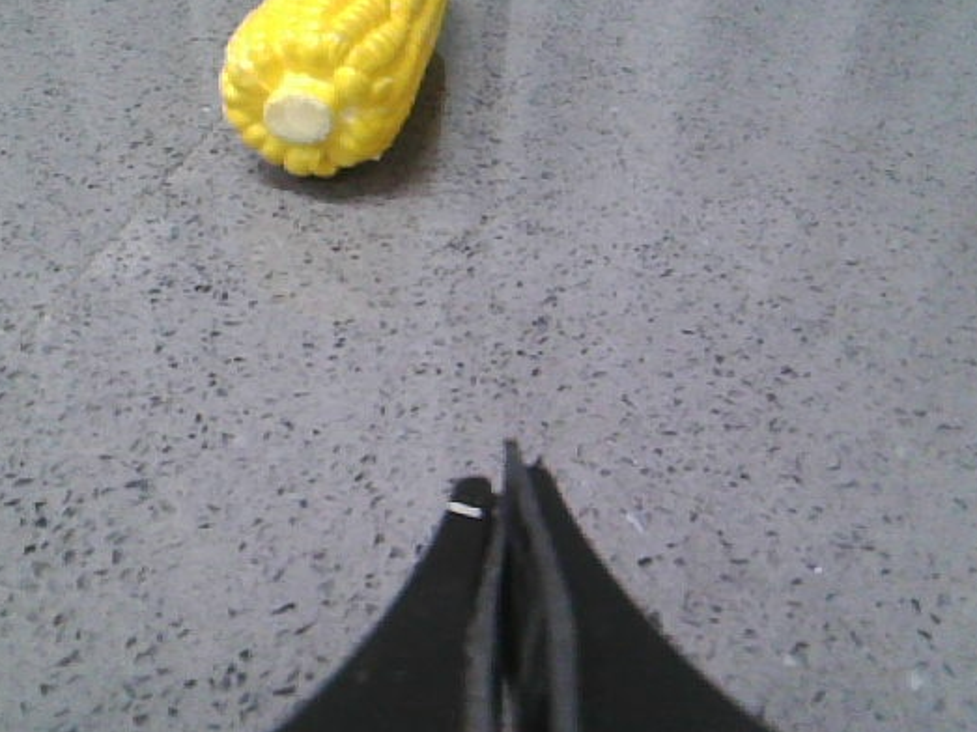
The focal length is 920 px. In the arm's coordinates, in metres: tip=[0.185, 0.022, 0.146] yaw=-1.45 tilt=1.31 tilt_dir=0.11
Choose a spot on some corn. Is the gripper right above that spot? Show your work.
Corn: at (324, 66)
Spot straight below the gripper: (504, 717)
Offset right in the image ≈ -0.045 m
Offset up in the image ≈ 0.144 m
Image right, in the arm's axes = (cos(yaw), sin(yaw)) = (cos(-1.45), sin(-1.45)) = (0.121, -0.993)
Image up, in the arm's axes = (-sin(yaw), cos(yaw)) = (0.993, 0.121)
Move = offset right × image right + offset up × image up = -0.045 × (0.121, -0.993) + 0.144 × (0.993, 0.121) = (0.138, 0.062) m
New position = tip + move = (0.185, 0.022) + (0.138, 0.062) = (0.323, 0.084) m
Distance to move = √(0.138² + 0.062²) = 0.151 m
Lined up (within 0.02 m)? 0.151 ≥ 0.02, so no
